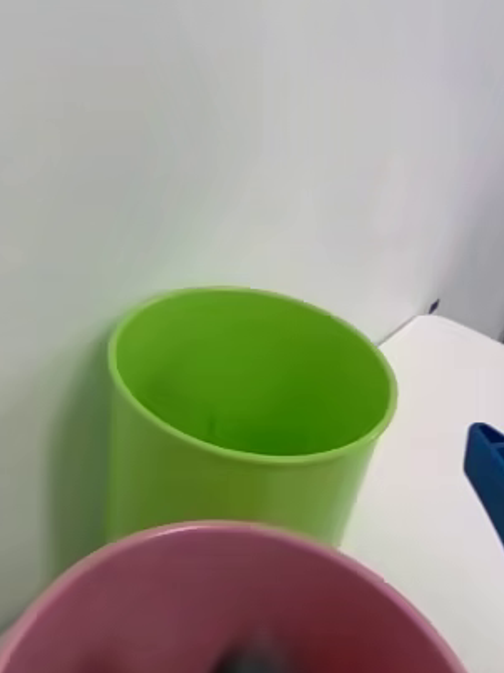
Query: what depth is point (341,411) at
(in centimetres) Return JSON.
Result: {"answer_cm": 43.5}
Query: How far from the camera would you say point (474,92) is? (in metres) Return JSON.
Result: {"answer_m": 0.672}
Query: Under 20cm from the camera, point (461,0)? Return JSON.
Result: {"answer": false}
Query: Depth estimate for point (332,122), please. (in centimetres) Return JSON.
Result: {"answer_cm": 47.8}
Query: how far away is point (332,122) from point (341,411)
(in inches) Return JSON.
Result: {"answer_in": 8.3}
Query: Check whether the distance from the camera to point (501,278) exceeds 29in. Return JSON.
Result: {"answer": true}
